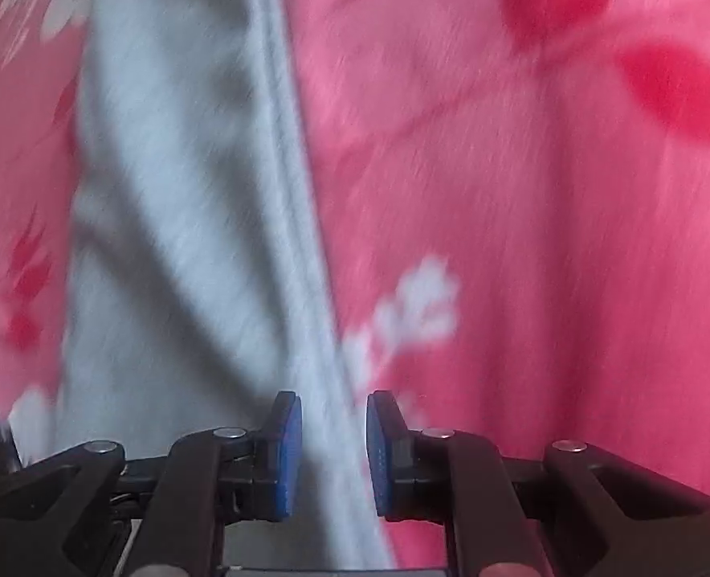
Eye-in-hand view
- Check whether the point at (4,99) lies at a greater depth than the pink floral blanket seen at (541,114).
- yes
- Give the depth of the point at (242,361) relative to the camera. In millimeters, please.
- I'd say 243 millimeters.
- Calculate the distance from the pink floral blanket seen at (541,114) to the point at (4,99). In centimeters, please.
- roughly 71.7 centimeters
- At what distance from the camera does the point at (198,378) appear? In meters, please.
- The depth is 0.269 meters.
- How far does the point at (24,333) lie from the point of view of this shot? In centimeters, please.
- The camera is 45.1 centimeters from the point at (24,333).
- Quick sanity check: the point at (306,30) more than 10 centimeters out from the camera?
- yes
